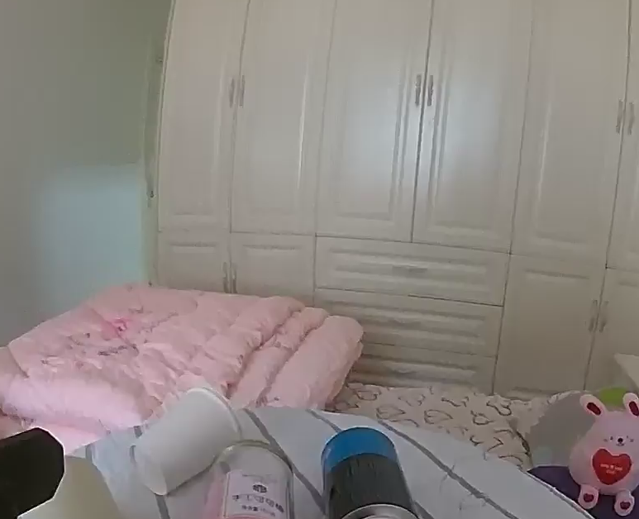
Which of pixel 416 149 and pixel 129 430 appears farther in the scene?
pixel 416 149

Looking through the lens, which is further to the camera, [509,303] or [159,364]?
[509,303]

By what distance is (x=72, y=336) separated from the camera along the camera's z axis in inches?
53.21

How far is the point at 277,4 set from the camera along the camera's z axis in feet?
7.003

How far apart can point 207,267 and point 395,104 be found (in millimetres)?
1096

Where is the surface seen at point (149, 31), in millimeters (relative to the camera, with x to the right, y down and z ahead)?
(-1325, -1772, 3457)

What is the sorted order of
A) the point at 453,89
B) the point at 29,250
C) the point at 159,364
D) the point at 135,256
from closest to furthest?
the point at 159,364 < the point at 453,89 < the point at 29,250 < the point at 135,256

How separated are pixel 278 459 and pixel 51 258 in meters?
2.939

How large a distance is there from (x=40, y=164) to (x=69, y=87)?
53.9 centimetres

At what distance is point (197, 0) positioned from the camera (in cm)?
223.5

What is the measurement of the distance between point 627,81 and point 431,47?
0.815 metres

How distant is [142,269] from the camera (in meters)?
3.599

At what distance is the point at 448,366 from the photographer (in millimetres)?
2095

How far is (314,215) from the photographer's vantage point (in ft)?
7.204

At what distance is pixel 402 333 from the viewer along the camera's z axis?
2137 mm

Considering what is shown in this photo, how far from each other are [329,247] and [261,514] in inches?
75.24

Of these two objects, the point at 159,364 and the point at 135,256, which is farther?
the point at 135,256

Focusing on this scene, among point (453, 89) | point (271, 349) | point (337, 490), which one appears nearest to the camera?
point (337, 490)

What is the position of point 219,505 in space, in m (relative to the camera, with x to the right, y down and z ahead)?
(-0.071, 0.156, 0.304)

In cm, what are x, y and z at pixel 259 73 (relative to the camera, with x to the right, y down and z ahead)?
(-29.0, -84.3, 219.3)

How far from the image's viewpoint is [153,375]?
44.07 inches

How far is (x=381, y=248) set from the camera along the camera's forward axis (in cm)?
212.9

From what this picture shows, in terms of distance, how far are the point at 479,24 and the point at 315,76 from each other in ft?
2.335
